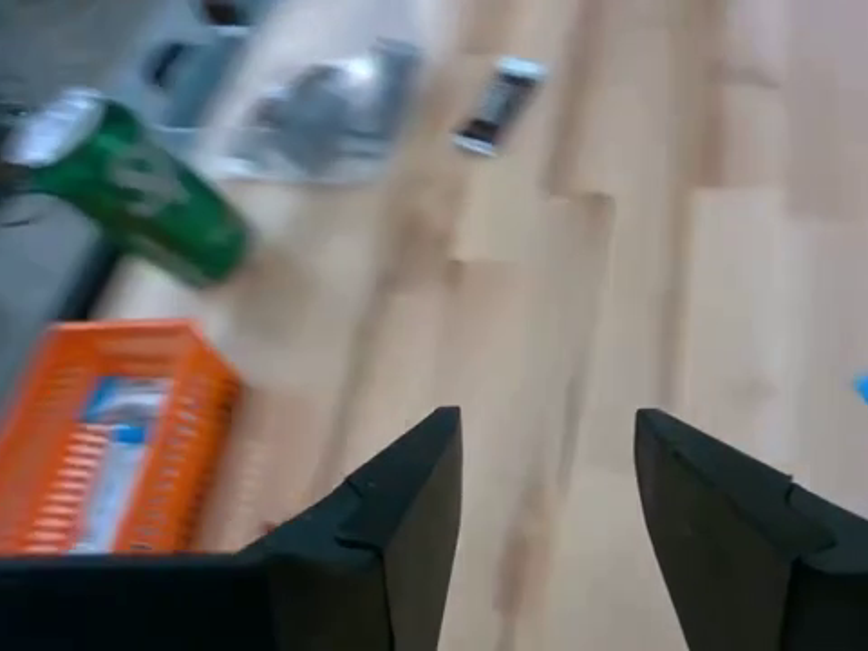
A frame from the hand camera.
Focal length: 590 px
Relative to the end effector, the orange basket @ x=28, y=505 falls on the left.
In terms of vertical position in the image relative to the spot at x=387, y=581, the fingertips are further up.
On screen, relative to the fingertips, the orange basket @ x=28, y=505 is lower.
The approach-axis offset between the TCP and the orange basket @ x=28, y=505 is 17 centimetres.
